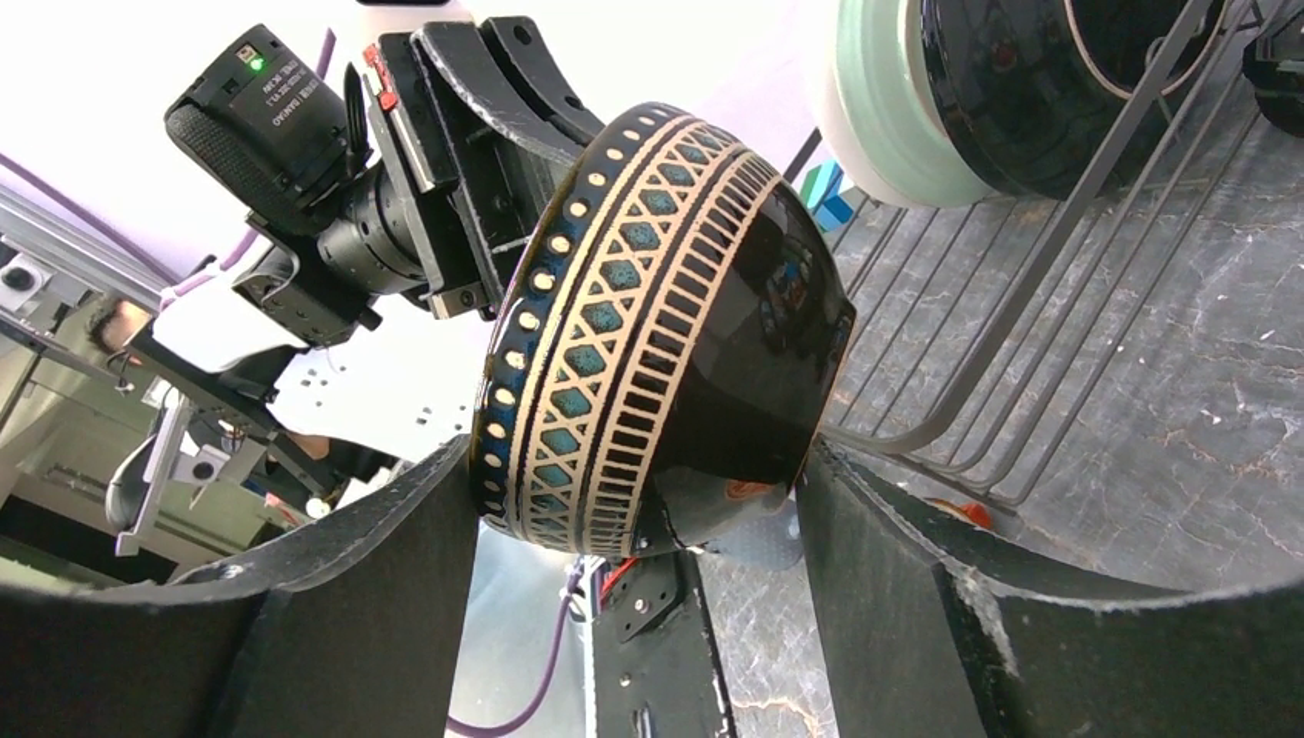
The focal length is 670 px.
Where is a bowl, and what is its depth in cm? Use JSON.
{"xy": [677, 315], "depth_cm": 11.0}
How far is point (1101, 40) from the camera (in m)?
0.295
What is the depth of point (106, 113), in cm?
65.4
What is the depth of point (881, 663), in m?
0.088
